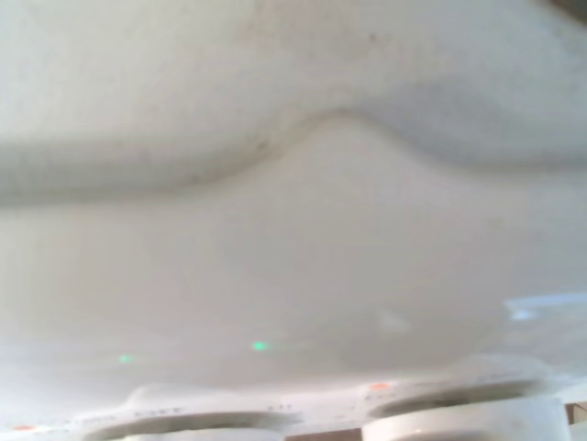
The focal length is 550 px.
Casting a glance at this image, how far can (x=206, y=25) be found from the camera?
8.7 centimetres

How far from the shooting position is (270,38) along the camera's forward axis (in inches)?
3.47

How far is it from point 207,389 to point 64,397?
0.023 m

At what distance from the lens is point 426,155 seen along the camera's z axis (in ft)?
0.267

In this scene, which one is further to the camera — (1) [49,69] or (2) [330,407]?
(2) [330,407]

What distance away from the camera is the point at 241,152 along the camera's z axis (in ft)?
0.286

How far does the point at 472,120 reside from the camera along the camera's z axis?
0.092m

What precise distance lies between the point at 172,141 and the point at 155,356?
0.033 metres

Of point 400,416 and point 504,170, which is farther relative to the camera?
point 400,416

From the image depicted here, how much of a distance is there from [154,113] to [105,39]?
13 millimetres

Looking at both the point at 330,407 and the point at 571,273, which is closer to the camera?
the point at 571,273

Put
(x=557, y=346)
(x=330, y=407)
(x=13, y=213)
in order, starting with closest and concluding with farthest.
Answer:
(x=13, y=213)
(x=557, y=346)
(x=330, y=407)

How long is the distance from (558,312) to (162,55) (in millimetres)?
73

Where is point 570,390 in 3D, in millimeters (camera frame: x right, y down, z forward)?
(66, 41, 136)

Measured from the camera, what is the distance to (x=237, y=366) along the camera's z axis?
3.41 inches

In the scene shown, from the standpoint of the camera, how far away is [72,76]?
8.5 centimetres

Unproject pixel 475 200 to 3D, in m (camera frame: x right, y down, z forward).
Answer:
(0.025, -0.003, 0.080)

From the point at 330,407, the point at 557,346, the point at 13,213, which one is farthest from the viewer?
the point at 330,407

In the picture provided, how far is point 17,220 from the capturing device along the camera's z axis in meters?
0.074

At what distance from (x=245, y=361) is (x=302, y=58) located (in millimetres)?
49

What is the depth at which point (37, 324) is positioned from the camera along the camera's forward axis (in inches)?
2.97

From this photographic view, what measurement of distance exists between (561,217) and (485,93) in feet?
0.080

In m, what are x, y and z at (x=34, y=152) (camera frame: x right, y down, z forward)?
(-0.041, -0.011, 0.084)
